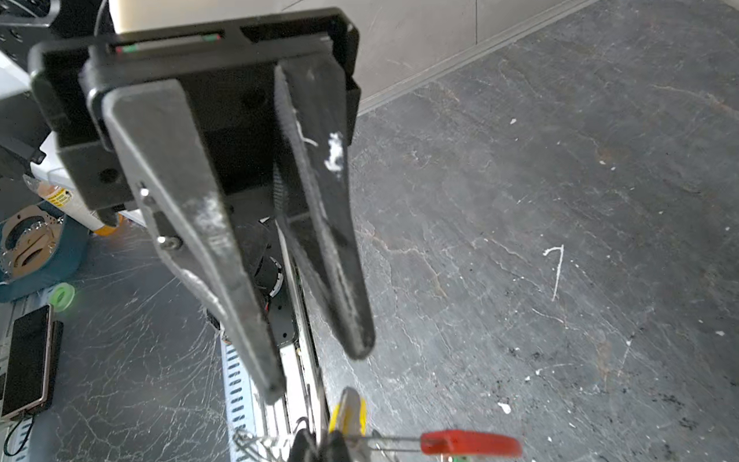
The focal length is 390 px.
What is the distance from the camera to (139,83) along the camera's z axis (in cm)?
9.7

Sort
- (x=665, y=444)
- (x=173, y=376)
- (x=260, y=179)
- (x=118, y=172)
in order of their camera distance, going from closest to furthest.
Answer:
(x=118, y=172), (x=260, y=179), (x=665, y=444), (x=173, y=376)

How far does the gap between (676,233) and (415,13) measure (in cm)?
48.7

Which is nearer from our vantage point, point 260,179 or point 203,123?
point 203,123

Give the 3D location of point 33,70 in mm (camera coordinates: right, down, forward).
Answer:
(-91, -41, 94)

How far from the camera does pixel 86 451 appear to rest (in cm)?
51.4

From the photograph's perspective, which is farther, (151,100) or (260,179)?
(260,179)

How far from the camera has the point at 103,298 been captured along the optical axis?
25.08 inches

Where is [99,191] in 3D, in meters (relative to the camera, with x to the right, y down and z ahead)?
(-0.089, -0.012, 0.119)

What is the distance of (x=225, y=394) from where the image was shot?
1.672 ft

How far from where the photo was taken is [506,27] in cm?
76.6

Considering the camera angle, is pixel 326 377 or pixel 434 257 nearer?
pixel 326 377

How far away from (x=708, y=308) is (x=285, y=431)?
0.474 m

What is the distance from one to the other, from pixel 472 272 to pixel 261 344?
45.4 cm

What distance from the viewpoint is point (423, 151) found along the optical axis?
2.056 feet

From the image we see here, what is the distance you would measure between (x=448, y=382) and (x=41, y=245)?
0.778 m

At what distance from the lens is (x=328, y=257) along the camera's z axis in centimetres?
10.2

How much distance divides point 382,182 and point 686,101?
15.97 inches

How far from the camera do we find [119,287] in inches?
25.16

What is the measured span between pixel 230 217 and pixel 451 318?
43.4cm

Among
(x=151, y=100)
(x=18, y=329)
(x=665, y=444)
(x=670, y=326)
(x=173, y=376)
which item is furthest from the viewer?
(x=18, y=329)

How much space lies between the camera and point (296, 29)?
0.129 meters

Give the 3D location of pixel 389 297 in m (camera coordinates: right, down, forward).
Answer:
(0.023, 0.083, 0.526)
